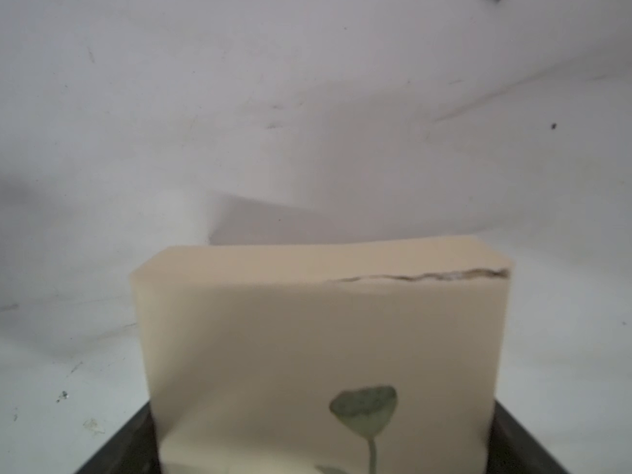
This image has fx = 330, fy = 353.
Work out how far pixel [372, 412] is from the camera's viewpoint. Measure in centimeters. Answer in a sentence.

The distance between the lens and pixel [372, 412] is 7.8 centimeters.

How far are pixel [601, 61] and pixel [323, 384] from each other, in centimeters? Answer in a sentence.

Pixel [601, 61] and pixel [323, 384] sit about 16.2 centimeters from each other.

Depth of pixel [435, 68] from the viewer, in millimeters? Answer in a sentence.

From the lens, pixel [435, 68] is about 139 millimeters away.

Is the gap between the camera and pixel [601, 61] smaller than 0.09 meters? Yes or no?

No.

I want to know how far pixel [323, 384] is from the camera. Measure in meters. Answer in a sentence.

The estimated depth of pixel [323, 384] from the camera is 0.077 meters.

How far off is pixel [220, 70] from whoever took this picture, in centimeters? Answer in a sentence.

Looking through the camera, pixel [220, 70] is about 14.6 centimeters away.

